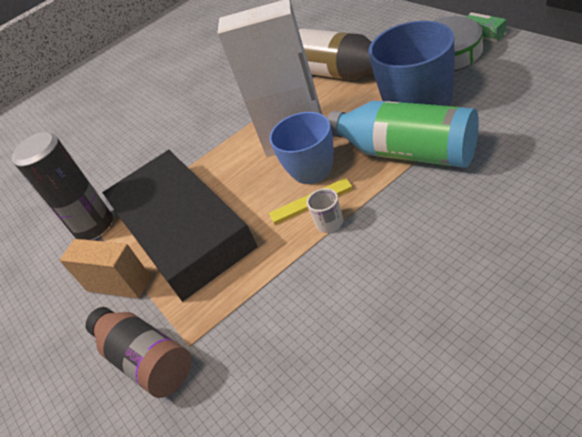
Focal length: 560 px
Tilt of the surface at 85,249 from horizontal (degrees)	0°
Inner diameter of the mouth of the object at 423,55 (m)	0.089 metres
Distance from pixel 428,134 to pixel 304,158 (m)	0.132 metres
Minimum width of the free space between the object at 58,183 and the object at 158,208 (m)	0.004 metres
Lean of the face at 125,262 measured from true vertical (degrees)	0°
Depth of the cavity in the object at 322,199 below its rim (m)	0.031 metres
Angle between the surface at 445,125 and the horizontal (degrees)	28°
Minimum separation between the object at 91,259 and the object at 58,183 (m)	0.053 metres
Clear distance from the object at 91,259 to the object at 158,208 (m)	0.010 metres
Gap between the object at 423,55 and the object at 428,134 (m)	0.017 metres
